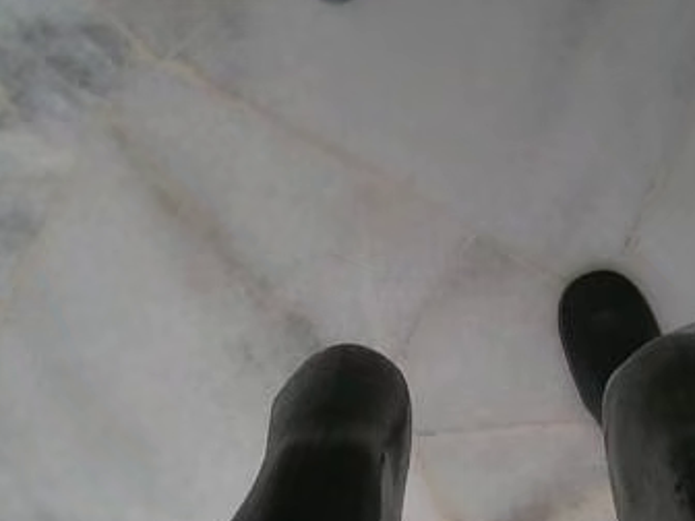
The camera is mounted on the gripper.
Operator: How far into the scene is the surface at (x=619, y=52), counting from the camera in cm? A rough figure will do.
Robot: 57 cm or so.
Operator: Checking: how far is the surface at (x=660, y=58) from my camera right now in cm? A rough figure will do.
Robot: Around 57 cm.
Operator: Measure the straight-line distance from the surface at (x=638, y=313) to the surface at (x=247, y=168). In cm, please. A rough figure will do.
Robot: About 29 cm.
Operator: Which of these two is further from the camera: the surface at (x=170, y=412), the surface at (x=638, y=313)?
Robot: It would be the surface at (x=170, y=412).
Operator: distance from camera to the surface at (x=456, y=92) in cm? A rough figure will do.
Robot: Estimated at 60 cm.
Operator: Range to the surface at (x=247, y=168) in cm? A rough figure will do.
Robot: Maybe 63 cm.
Operator: For the log: distance between the surface at (x=170, y=412) and the surface at (x=619, y=52) in cm? A rough figure will do.
Robot: Roughly 41 cm in a straight line.
Operator: Please tell me the depth of the surface at (x=197, y=362) as seen from the camera. In cm, please. A rough figure will do.
Robot: Close to 64 cm.
